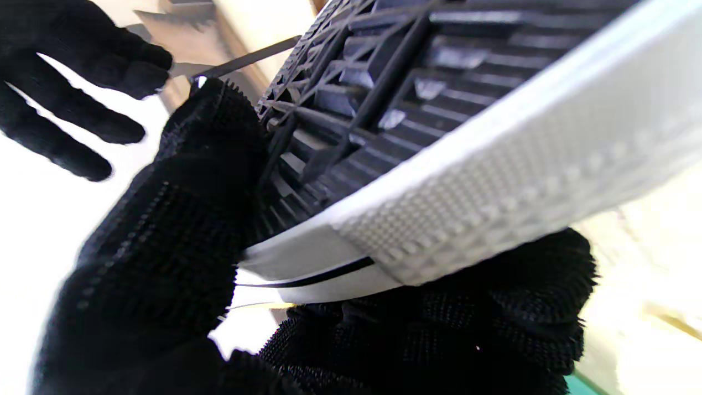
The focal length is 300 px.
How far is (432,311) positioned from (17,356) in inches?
24.73

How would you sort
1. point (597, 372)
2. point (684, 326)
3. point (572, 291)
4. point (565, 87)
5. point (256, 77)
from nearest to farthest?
1. point (565, 87)
2. point (572, 291)
3. point (684, 326)
4. point (597, 372)
5. point (256, 77)

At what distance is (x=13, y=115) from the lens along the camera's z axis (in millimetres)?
168

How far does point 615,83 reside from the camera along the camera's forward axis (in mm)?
40

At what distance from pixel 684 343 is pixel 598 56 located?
197 mm

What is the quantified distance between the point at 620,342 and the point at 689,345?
0.037 m

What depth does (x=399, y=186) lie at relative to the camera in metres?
0.051

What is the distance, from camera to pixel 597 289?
18.1 centimetres

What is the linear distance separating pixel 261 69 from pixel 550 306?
0.680 metres

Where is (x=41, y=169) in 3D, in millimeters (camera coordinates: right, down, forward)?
(-538, -49, 505)

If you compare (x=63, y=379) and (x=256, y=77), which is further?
(x=256, y=77)

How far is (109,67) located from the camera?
0.590ft

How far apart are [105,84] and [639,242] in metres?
0.309

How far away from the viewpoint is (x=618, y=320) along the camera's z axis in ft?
0.580

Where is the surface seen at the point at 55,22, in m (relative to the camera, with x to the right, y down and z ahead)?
(-0.164, -0.097, 0.164)

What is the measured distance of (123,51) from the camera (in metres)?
0.183

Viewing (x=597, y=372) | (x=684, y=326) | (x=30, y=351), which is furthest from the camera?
(x=30, y=351)

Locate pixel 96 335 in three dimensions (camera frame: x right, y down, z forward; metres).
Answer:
(-0.042, 0.023, 0.047)

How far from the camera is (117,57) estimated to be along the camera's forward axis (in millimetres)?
182

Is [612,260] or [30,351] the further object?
[30,351]

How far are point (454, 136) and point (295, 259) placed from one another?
0.042 metres

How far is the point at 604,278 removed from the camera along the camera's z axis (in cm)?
17.3

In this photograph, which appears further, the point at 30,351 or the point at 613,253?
the point at 30,351
